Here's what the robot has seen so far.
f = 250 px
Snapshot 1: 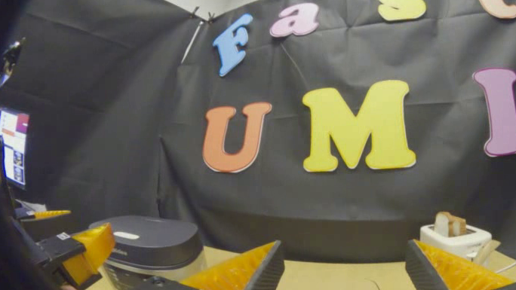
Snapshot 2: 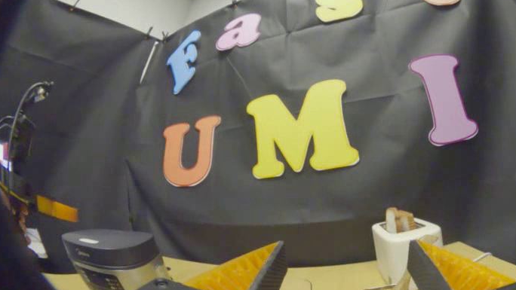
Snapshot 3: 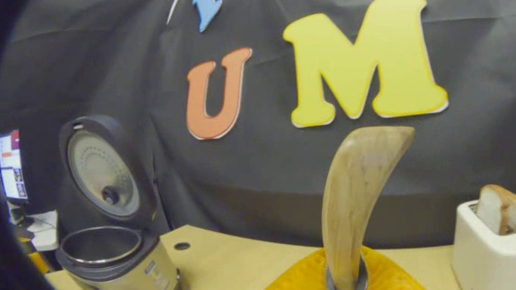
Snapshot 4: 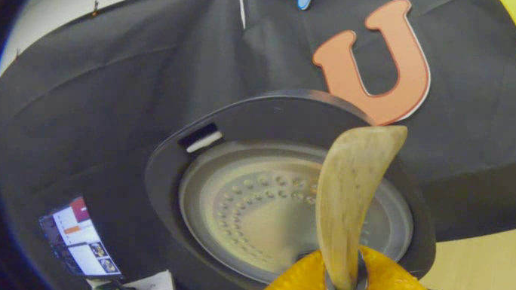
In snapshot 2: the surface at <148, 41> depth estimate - 144 centimetres.
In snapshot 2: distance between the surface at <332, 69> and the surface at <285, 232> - 62 centimetres.
